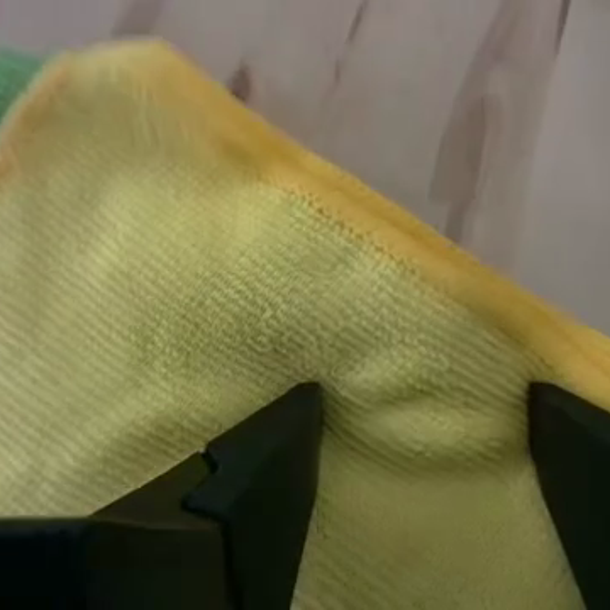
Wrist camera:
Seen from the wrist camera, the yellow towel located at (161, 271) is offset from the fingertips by 5.3 cm to the left.
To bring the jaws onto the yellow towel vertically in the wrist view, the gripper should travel 2.5 cm up.
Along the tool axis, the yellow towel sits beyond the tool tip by 1.0 cm.
